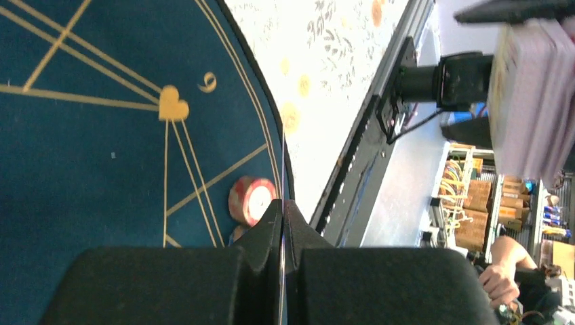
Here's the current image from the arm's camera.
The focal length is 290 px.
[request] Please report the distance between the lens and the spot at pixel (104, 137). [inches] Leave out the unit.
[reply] 6.4
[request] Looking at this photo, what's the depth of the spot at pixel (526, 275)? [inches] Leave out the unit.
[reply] 35.7
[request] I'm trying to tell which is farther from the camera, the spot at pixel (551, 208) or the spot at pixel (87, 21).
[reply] spot at pixel (551, 208)
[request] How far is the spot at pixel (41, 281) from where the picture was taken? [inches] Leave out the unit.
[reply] 5.8
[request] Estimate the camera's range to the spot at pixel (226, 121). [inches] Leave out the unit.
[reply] 9.0
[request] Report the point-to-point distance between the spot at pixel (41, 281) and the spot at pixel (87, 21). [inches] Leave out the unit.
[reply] 5.3
